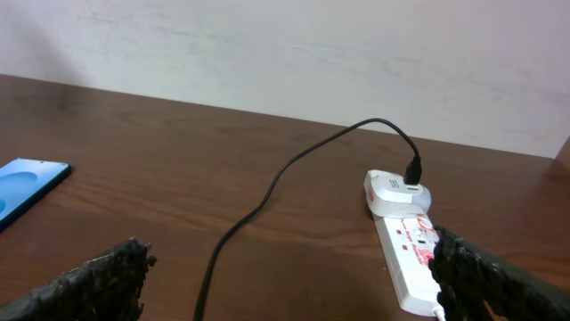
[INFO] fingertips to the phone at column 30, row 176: 39.9 cm
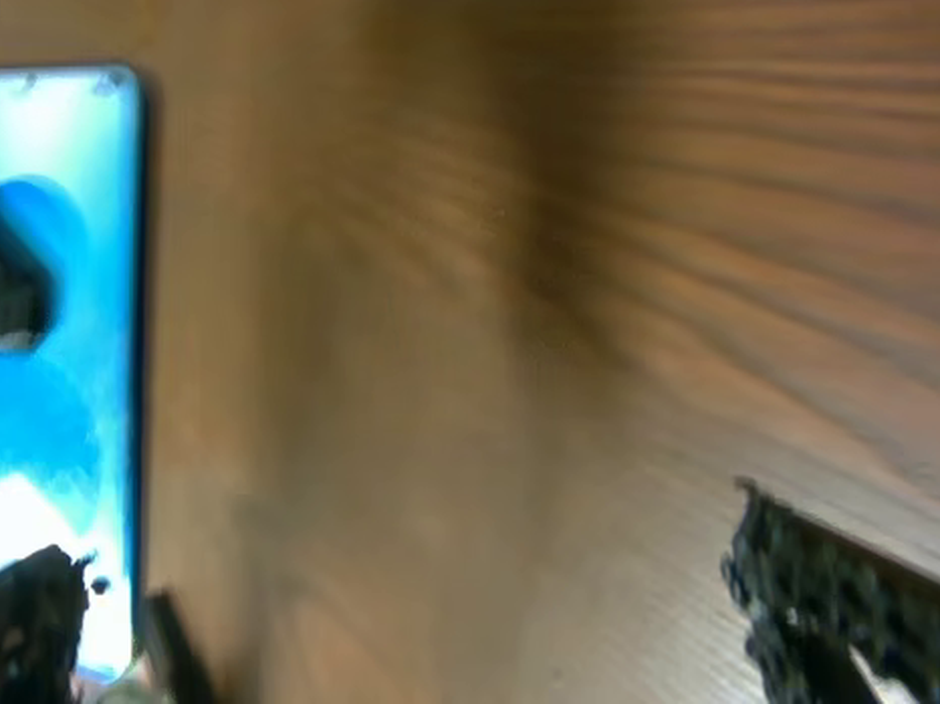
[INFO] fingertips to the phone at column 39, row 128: 13.7 cm
